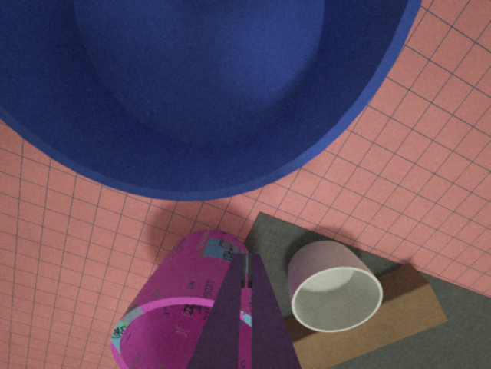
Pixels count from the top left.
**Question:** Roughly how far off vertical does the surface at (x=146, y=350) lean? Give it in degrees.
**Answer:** 6

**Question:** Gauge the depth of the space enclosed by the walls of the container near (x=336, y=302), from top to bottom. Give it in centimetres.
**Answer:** 3.1

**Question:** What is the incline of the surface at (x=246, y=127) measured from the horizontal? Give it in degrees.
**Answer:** 0

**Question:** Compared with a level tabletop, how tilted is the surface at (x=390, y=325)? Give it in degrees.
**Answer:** 0

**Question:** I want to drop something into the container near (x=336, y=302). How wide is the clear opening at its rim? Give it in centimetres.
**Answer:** 6.1

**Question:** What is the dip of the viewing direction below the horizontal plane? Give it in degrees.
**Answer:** 68

